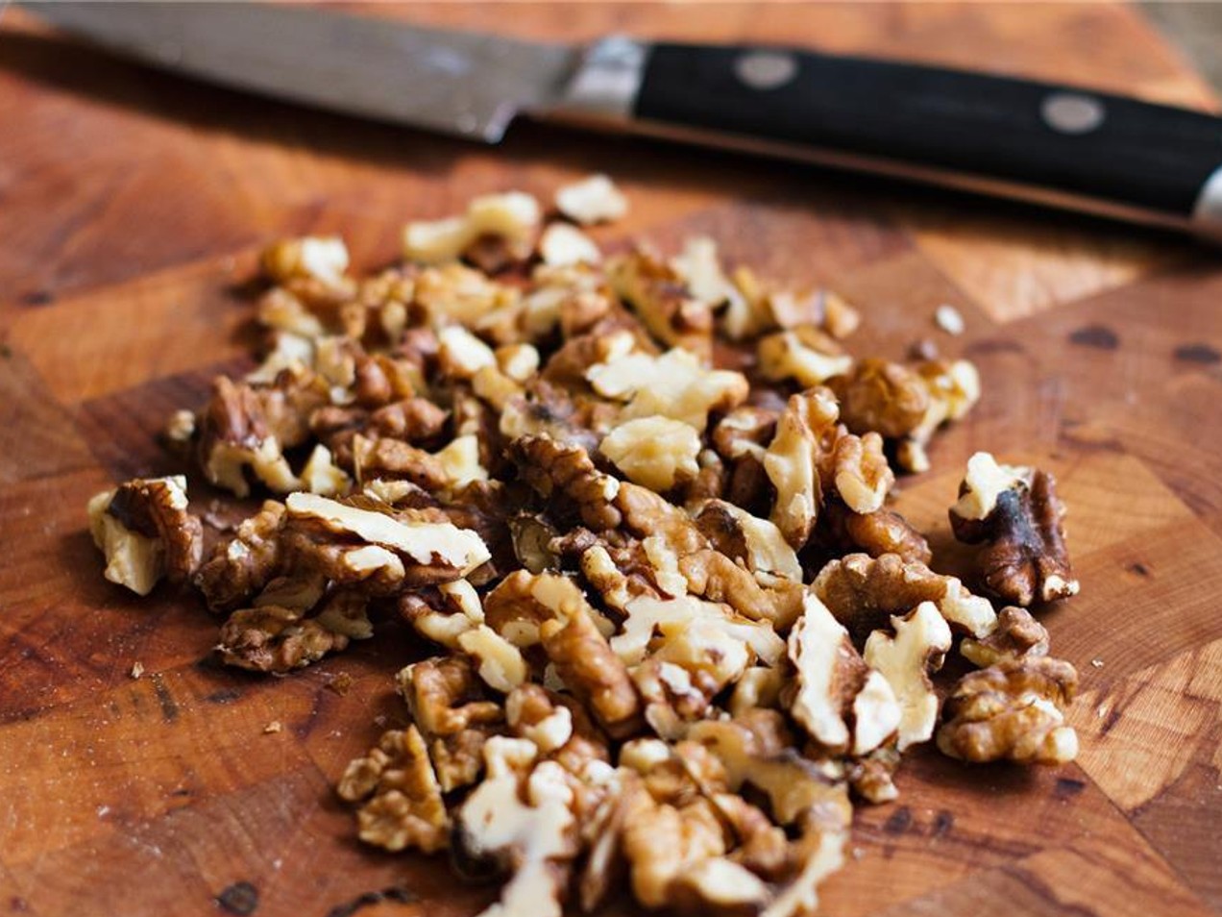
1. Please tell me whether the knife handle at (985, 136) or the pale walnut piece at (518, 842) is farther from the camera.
The knife handle.
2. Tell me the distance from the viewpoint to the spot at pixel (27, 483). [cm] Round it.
40 centimeters.
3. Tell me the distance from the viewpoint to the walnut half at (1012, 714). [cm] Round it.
35 centimeters.
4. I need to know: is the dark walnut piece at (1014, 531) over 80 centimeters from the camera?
No.
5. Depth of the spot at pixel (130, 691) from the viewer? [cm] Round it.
36 centimeters.
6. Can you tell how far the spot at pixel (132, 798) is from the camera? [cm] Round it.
35 centimeters.
